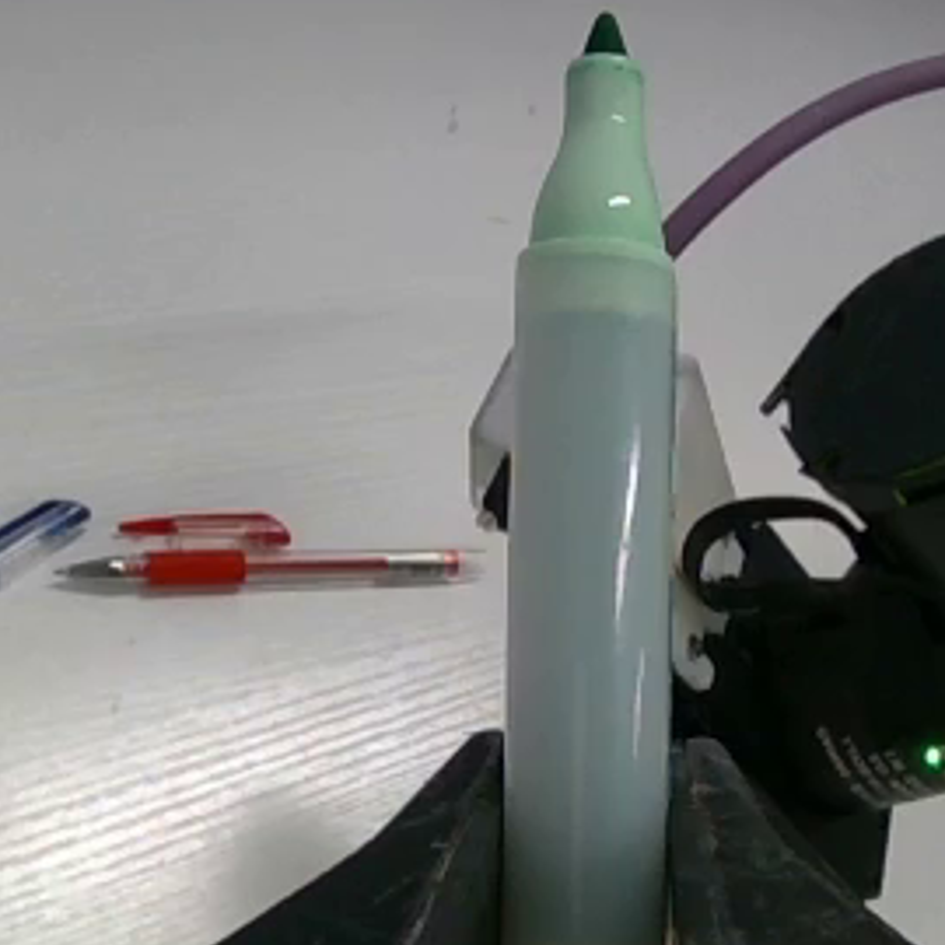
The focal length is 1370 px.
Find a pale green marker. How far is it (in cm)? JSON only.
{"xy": [596, 295], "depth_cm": 11.7}
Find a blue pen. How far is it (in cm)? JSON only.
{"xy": [54, 519], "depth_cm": 40.1}
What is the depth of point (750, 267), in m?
0.615
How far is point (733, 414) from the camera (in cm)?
56.2
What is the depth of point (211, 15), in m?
0.537
